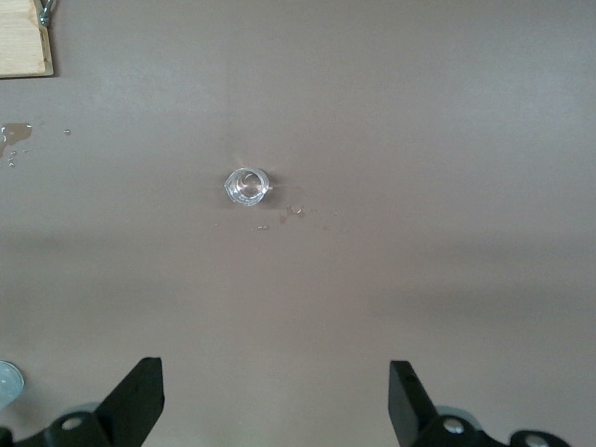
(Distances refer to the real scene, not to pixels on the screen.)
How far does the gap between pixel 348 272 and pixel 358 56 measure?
11.73 inches

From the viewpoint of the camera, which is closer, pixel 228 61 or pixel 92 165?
pixel 228 61

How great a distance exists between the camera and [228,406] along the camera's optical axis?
2.046 ft

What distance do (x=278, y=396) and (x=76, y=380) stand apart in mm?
332

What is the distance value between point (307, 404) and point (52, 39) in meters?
0.648

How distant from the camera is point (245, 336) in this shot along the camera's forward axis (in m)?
0.597

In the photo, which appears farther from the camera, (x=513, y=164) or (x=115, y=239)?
(x=115, y=239)

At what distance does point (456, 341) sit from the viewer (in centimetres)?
57.9

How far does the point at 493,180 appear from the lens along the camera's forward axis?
0.529 metres

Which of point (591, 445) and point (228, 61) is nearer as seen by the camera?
point (228, 61)

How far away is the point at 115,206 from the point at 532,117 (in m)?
0.596

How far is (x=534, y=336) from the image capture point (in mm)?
570

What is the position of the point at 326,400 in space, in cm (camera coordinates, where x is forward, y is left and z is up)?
(61.1, -4.6, -28.2)

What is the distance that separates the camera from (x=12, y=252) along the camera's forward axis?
1.945 ft

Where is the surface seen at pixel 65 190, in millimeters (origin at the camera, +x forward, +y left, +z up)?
(568, 340, 48)

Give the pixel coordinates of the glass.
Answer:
(247, 187)

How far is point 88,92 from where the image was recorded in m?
0.538

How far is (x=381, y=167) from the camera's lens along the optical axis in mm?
535
